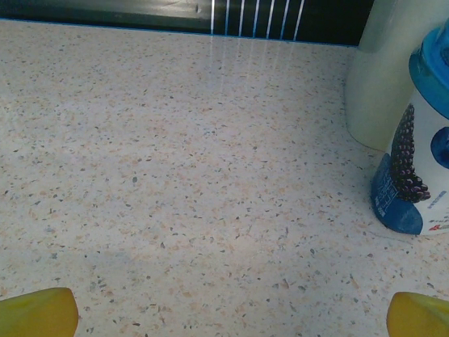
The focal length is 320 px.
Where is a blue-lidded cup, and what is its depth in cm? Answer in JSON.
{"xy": [429, 182], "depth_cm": 16.7}
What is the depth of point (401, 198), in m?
0.187
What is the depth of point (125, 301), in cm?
16.3
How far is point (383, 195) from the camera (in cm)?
20.0
